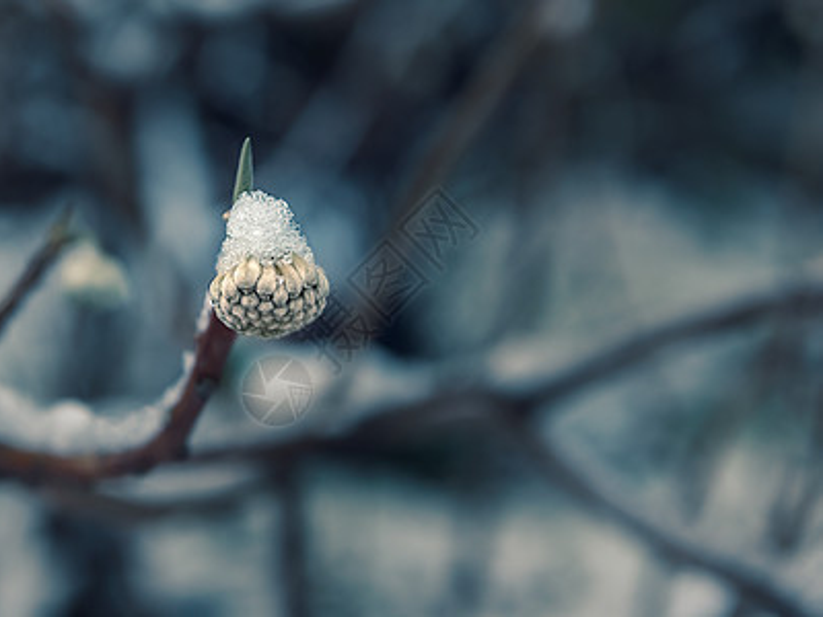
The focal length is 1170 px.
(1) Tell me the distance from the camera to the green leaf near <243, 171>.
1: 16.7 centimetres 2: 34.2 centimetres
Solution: 1
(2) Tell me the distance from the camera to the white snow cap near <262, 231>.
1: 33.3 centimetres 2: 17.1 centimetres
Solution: 2
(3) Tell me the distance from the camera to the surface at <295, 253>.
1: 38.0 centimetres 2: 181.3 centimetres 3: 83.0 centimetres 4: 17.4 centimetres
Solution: 4
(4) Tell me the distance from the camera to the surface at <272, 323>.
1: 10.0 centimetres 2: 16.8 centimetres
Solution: 2
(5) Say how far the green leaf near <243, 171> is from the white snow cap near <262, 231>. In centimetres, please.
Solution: 1.0 centimetres.
